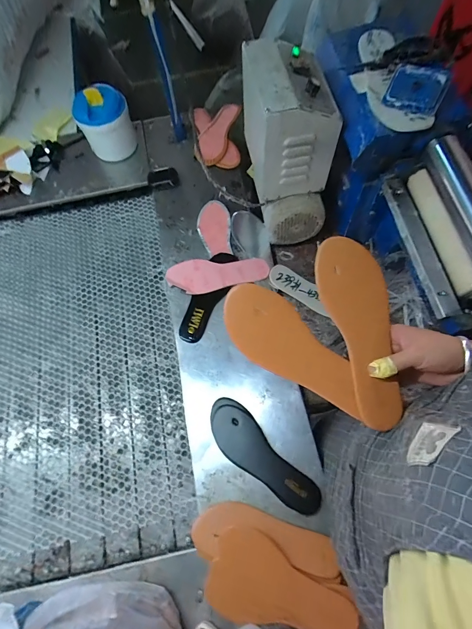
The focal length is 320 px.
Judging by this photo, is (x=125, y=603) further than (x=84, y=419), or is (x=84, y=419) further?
(x=84, y=419)

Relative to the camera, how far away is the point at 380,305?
0.428 meters

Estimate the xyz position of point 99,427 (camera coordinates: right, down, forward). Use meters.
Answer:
(-0.291, 0.241, 0.688)

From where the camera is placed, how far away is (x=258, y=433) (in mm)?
642

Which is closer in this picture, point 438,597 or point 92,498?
point 438,597

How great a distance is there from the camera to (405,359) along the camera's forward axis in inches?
14.55

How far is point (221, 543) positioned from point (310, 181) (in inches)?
27.45

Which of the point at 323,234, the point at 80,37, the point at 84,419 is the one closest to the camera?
the point at 84,419

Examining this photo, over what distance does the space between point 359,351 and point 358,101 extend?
0.447 m

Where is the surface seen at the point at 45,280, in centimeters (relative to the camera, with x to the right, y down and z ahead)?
(-48.7, -8.7, 82.7)

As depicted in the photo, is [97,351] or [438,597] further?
[97,351]

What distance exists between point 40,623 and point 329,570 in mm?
457

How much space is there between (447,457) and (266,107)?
0.525 m

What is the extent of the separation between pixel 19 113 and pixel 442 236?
125.8cm

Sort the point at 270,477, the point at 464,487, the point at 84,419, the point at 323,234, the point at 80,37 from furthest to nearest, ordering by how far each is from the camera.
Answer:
the point at 80,37, the point at 323,234, the point at 84,419, the point at 270,477, the point at 464,487

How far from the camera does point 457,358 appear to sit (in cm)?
35.1

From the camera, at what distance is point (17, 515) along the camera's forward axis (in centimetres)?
63.1

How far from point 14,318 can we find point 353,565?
0.846 metres

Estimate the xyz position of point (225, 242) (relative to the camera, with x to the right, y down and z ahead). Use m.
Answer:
(-0.026, -0.181, 0.815)

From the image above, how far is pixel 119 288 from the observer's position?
2.673 feet

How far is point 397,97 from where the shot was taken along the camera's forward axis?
20.28 inches

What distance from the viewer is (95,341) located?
759mm

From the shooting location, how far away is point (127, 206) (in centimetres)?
90.7
